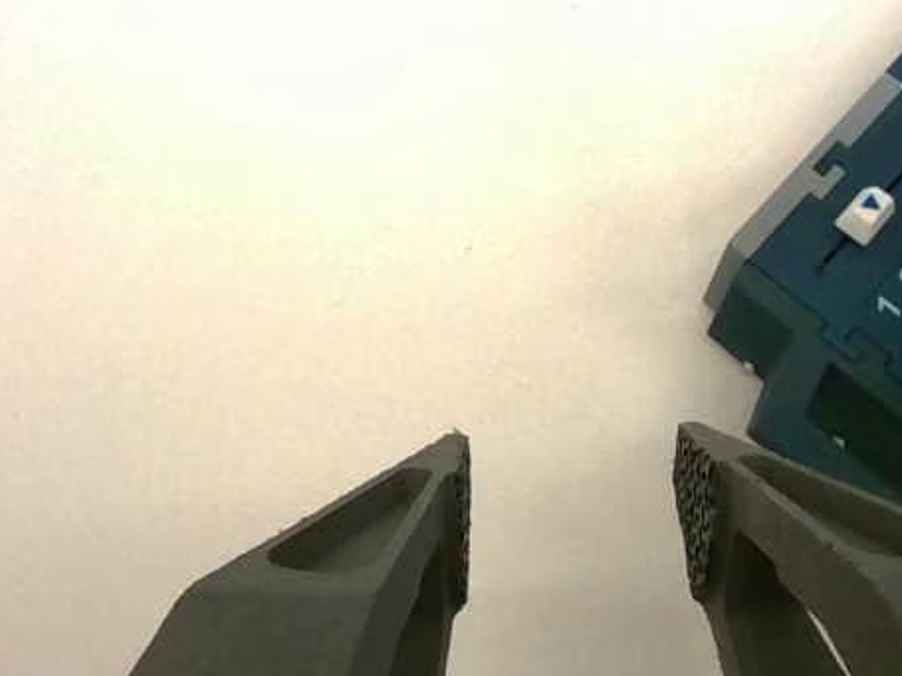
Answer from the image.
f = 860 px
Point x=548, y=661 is 0 mm above the table.
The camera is 404 mm above the table.
